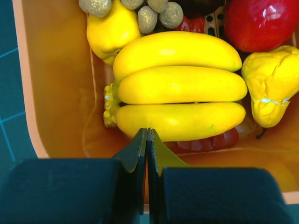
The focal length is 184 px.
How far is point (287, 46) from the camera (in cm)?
19.0
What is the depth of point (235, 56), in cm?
18.9
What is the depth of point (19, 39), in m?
0.135
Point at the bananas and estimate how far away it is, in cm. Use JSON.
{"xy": [180, 89], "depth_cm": 16.5}
